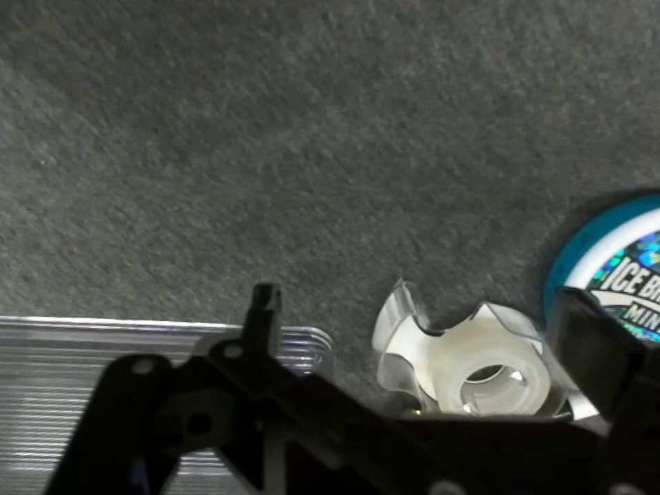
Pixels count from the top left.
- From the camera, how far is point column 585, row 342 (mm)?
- Approx. 141 mm
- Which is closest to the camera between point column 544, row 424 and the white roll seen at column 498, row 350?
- Point column 544, row 424
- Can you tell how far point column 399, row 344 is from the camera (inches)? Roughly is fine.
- Approx. 8 in
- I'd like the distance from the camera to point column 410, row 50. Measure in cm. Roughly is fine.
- Approx. 16 cm
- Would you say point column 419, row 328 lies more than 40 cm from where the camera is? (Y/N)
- N
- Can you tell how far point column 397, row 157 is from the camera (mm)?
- Approx. 178 mm
